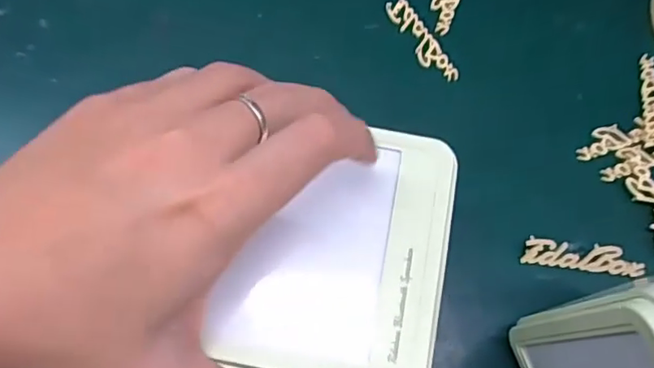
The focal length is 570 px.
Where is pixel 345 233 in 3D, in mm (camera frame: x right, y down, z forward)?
(7, 19, 217)

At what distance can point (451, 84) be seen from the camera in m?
0.300

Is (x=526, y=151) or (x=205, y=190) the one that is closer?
(x=205, y=190)

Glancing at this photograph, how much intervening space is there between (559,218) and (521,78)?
78 millimetres

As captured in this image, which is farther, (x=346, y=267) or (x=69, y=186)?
(x=346, y=267)

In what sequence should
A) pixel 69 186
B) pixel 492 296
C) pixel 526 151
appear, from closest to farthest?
pixel 69 186, pixel 492 296, pixel 526 151

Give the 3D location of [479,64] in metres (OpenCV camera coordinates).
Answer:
(0.081, -0.063, 0.304)

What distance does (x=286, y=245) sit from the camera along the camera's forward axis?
21.5cm

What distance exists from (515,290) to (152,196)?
175mm

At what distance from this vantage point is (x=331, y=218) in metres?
0.220

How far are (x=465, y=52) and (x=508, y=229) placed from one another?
99mm

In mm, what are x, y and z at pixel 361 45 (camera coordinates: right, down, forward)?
(19, -73, 305)

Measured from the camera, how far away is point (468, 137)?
0.290 m

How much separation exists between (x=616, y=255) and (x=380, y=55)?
0.152 m

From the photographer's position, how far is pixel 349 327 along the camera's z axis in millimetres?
203

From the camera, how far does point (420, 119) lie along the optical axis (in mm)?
294

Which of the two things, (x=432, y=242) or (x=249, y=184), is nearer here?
(x=249, y=184)

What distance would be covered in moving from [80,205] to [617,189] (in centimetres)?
24.5

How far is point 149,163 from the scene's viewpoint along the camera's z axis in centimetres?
17.3

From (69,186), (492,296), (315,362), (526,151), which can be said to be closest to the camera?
(69,186)

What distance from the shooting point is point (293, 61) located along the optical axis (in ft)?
0.987

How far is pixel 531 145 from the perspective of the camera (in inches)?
11.35

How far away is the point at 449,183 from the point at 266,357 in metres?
0.096
